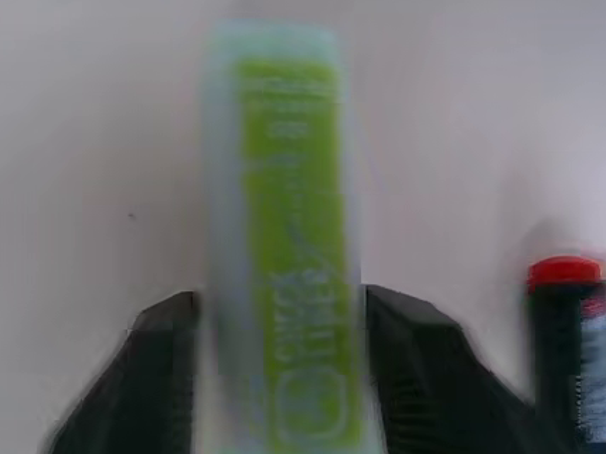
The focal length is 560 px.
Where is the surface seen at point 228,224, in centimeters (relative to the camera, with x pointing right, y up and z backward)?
(-1.2, 0.0, -9.1)

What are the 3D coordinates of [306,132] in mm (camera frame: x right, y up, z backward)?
(0, 15, -93)

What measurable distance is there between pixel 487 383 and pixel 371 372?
0.024 meters

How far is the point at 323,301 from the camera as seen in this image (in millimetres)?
89

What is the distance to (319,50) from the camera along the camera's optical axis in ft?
0.320

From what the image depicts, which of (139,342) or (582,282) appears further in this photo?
(582,282)

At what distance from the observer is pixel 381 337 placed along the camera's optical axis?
83 mm

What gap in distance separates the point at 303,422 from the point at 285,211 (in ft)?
0.111

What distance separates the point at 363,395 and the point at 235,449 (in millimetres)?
22

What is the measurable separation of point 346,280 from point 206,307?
0.026m

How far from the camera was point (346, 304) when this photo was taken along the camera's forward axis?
0.090m

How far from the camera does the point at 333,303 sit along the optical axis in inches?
3.54

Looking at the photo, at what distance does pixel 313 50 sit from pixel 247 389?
0.191 ft

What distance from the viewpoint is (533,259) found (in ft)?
0.463

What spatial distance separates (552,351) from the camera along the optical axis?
133mm

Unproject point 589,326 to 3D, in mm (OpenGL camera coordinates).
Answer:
(66, -23, -133)

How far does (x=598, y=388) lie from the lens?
131 mm

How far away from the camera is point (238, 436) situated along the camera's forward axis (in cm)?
8.8

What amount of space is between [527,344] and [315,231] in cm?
7.5
